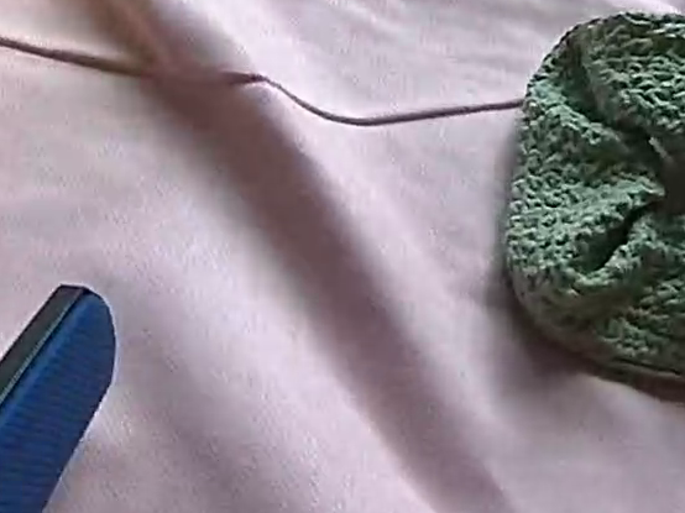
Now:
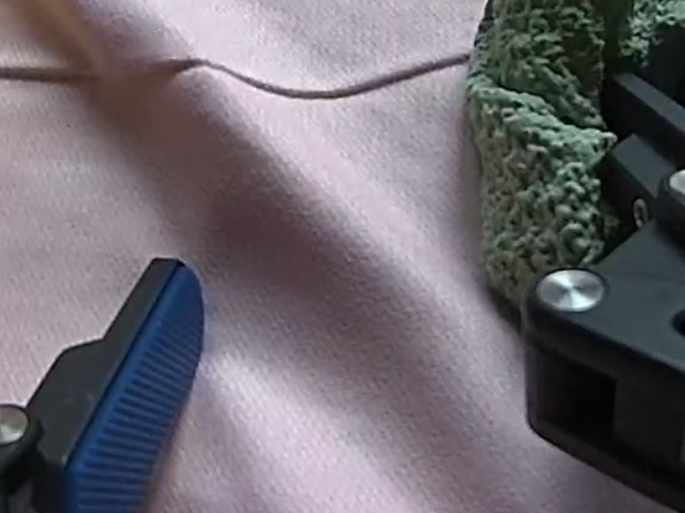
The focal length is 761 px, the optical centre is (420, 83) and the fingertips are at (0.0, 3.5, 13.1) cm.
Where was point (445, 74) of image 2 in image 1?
[449, 121]
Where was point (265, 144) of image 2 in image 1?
[307, 153]
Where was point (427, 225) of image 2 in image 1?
[427, 239]
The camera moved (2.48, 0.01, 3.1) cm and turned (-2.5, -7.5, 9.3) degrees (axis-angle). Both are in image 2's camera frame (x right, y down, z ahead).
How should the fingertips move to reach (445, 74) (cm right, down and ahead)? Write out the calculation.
In image 1: (449, 121)
Lens distortion: small
Corrected for the turn = (449, 121) rotated by (2.5, 7.5, -9.3) degrees = (552, 75)
Disparity in x = 552 - 445 = 107 px
Pixels from centre = 552 - 420 = 132 px
Depth = (focal length * move right - pixels from centre * move ahead) / disparity = (761 * 2.48 - 132 * 3.1) / 107 = (1887.28 - 409.2) / 107 = 1478.08 / 107 = 13.8 cm
Right of the camera = (x - centre x) * depth / focal length = (445 - 420) * 13.8 / 761 = 0.5 cm
Down from the camera = (y - centre y) * depth / focal length = (74 - 83) * 13.8 / 761 = -0.2 cm
Offset = (right, down, depth) - fingertips = (0.5, -0.2, 13.8) - (0.0, 3.5, 13.1) = (0.5, -3.7, 0.7) cm
Between the fingers? no
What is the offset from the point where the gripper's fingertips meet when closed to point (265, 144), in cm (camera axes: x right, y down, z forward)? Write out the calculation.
In image 1: (307, 153)
Lens distortion: small
Corrected for the turn = (307, 153) rotated by (2.5, 7.5, -9.3) degrees = (417, 128)
Disparity in x = 417 - 265 = 152 px
Pixels from centre = 417 - 420 = -3 px
Depth = (focal length * move right - pixels from centre * move ahead) / disparity = (761 * 2.48 - (-3) * 3.1) / 152 = (1887.28 - (-9.3)) / 152 = 1896.58 / 152 = 12.5 cm
Right of the camera = (x - centre x) * depth / focal length = (265 - 420) * 12.5 / 761 = -2.5 cm
Down from the camera = (y - centre y) * depth / focal length = (144 - 83) * 12.5 / 761 = 1.0 cm
Offset = (right, down, depth) - fingertips = (-2.5, 1.0, 12.5) - (0.0, 3.5, 13.1) = (-2.5, -2.5, -0.6) cm
Between the fingers? no
